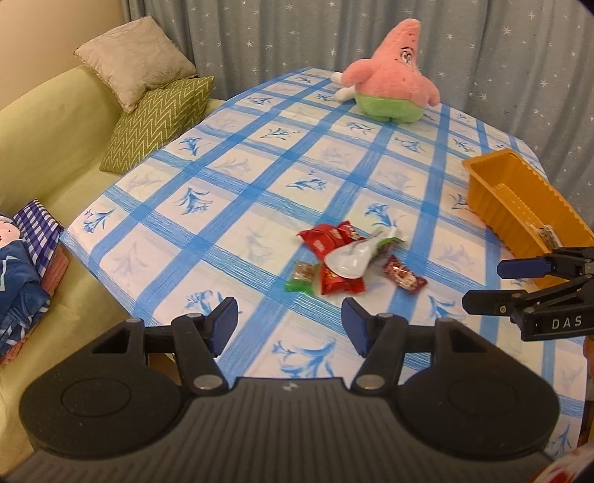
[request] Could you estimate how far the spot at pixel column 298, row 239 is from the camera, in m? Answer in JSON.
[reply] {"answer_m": 0.329}
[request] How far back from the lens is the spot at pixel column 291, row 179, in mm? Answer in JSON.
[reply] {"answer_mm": 402}
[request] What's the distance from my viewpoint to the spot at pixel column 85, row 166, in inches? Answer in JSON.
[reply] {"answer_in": 35.8}
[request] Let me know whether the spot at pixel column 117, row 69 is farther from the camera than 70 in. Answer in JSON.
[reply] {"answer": false}
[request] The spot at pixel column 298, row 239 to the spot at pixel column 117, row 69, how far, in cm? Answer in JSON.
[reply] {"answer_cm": 105.7}
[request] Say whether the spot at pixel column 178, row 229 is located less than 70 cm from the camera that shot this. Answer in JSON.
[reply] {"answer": true}
